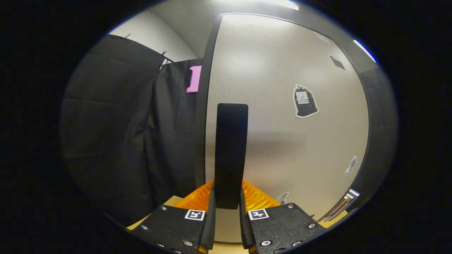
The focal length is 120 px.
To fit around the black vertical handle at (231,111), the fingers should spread 2.9 cm.
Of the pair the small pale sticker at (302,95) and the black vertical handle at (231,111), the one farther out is the small pale sticker.
